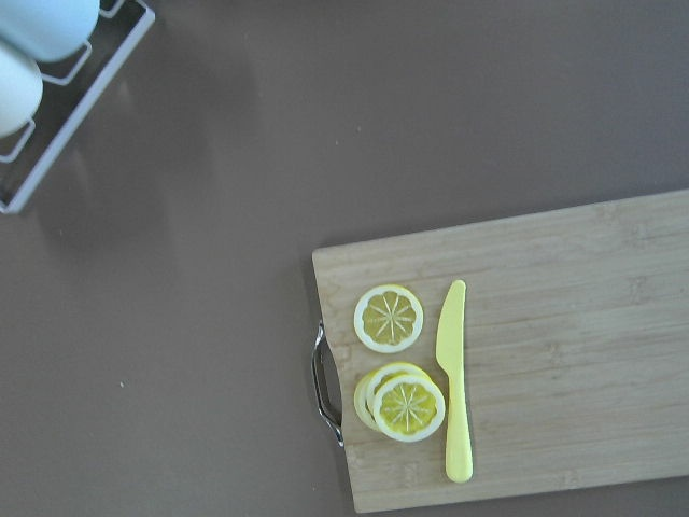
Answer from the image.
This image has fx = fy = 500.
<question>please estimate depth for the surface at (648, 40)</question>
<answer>Roughly 0.403 m.</answer>
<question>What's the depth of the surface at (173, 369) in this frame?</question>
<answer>I'd say 0.458 m.</answer>
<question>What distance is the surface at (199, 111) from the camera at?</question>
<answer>Maybe 0.439 m.</answer>
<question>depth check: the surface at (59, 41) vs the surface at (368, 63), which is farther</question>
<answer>the surface at (368, 63)</answer>
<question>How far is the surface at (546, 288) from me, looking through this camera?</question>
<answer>Its depth is about 0.412 m.</answer>
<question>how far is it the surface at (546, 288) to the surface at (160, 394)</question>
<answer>Best guess: 0.353 m.</answer>
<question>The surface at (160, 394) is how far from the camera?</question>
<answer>0.460 m, roughly.</answer>
